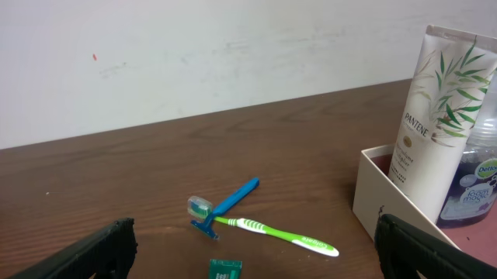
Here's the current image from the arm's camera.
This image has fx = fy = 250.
If a wipe transition reveals the image starting from the left edge, is the gripper revealed after or before the white Pantene tube?
Answer:
before
If someone wants the gripper to back off from the white Pantene tube, which way, right or left, should they move it in the camera's view?
Answer:
left
